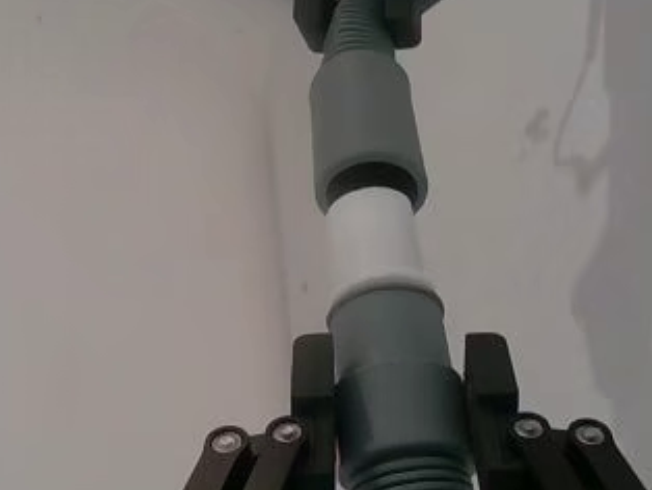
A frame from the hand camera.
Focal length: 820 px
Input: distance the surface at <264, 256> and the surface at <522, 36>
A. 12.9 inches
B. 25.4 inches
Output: A
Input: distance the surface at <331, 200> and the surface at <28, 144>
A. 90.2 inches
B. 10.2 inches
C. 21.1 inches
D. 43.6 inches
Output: C
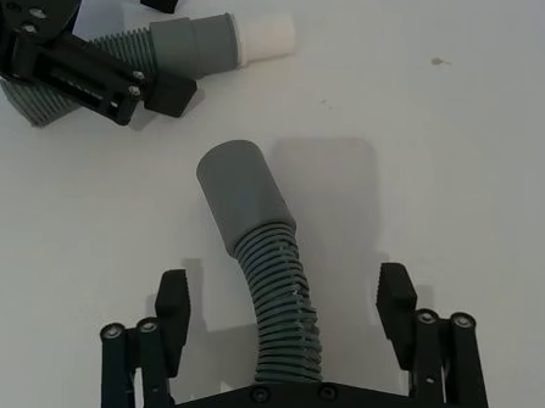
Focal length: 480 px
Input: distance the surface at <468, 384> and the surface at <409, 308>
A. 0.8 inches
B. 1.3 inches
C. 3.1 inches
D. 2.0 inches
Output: B
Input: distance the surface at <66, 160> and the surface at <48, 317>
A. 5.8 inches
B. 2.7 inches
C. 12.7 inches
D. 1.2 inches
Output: B
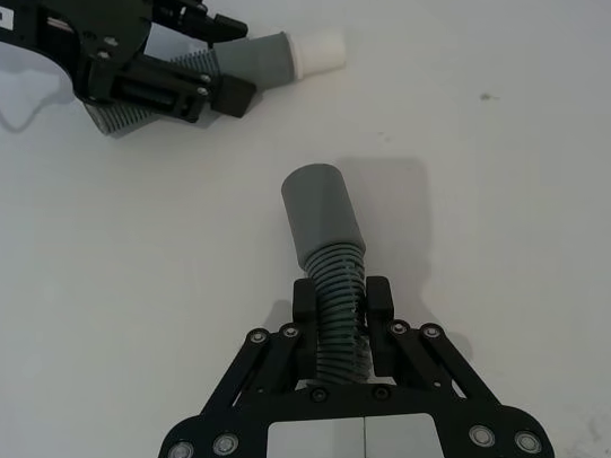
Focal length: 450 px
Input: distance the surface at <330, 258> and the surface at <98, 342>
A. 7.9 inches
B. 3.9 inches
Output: B
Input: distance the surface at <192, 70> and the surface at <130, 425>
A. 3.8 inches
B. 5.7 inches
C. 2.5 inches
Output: B
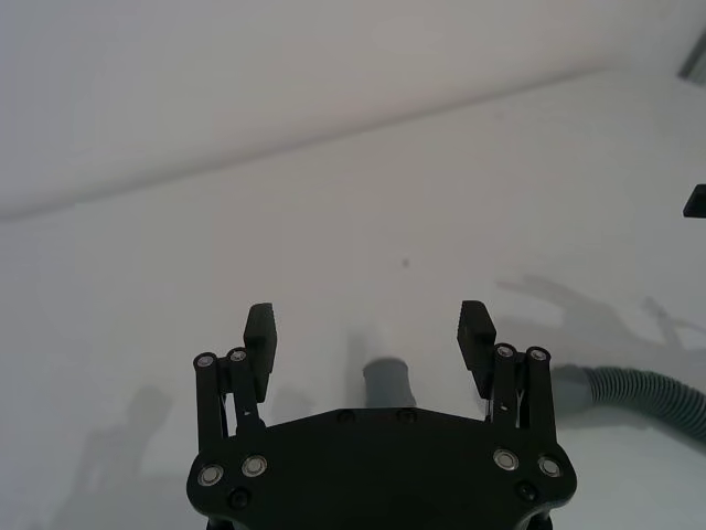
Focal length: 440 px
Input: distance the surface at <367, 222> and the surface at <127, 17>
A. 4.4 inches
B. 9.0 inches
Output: B
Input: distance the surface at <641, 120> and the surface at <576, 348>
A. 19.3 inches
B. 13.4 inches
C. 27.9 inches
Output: A
